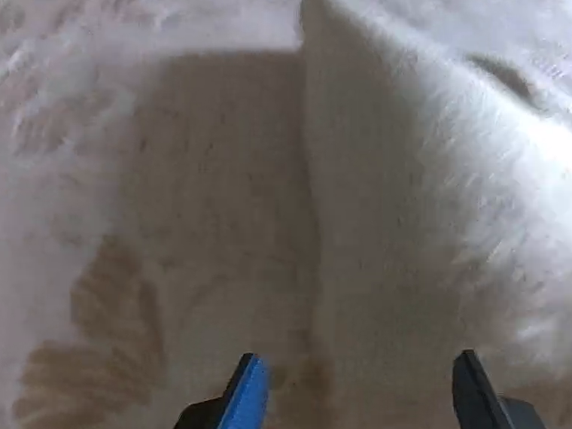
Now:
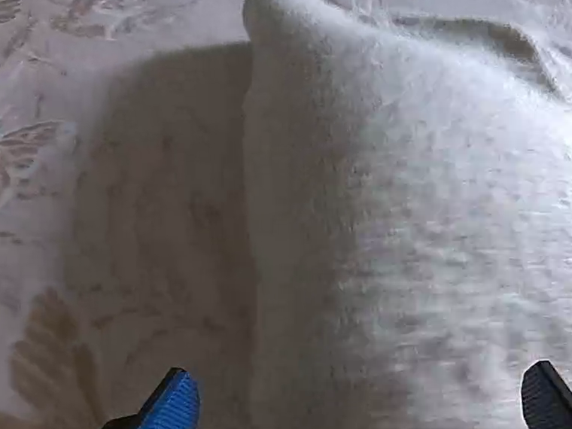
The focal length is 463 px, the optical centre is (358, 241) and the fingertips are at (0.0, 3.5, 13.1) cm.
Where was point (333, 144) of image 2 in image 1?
[399, 132]
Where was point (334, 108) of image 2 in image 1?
[393, 106]
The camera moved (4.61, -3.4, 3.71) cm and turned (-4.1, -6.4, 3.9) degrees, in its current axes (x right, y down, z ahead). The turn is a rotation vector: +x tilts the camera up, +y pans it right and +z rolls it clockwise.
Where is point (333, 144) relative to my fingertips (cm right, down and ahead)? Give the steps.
In image 1: (399, 132)
Lens distortion: small
Corrected for the turn = (399, 132) rotated by (4.1, 6.4, -3.9) degrees = (444, 90)
Parallax in x = 444 - 333 = 111 px
Pixels from centre = 444 - 358 = 86 px
Depth = (focal length · move right - pixels from centre · move ahead) / parallax = (463 · 4.61 - 86 · 3.71) / 111 = (2134.43 - 319.06) / 111 = 1815.37 / 111 = 16.4 cm
Right of the camera = (x - centre x) · depth / focal length = (333 - 358) · 16.4 / 463 = -0.9 cm
Down from the camera = (y - centre y) · depth / focal length = (144 - 241) · 16.4 / 463 = -3.4 cm
From the fingertips = (right, down, depth) - fingertips = (-0.9, -3.4, 16.4) - (0.0, 3.5, 13.1) = (-0.9, -6.9, 3.3) cm
Between the fingers? no
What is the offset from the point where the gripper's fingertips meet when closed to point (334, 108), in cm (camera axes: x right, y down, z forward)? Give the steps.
In image 1: (393, 106)
Lens distortion: small
Corrected for the turn = (393, 106) rotated by (4.1, 6.4, -3.9) degrees = (436, 63)
Parallax in x = 436 - 334 = 102 px
Pixels from centre = 436 - 358 = 78 px
Depth = (focal length · move right - pixels from centre · move ahead) / parallax = (463 · 4.61 - 78 · 3.71) / 102 = (2134.43 - 289.38) / 102 = 1845.05 / 102 = 18.1 cm
Right of the camera = (x - centre x) · depth / focal length = (334 - 358) · 18.1 / 463 = -0.9 cm
Down from the camera = (y - centre y) · depth / focal length = (108 - 241) · 18.1 / 463 = -5.2 cm
From the fingertips = (right, down, depth) - fingertips = (-0.9, -5.2, 18.1) - (0.0, 3.5, 13.1) = (-0.9, -8.7, 5.0) cm
Between the fingers? no
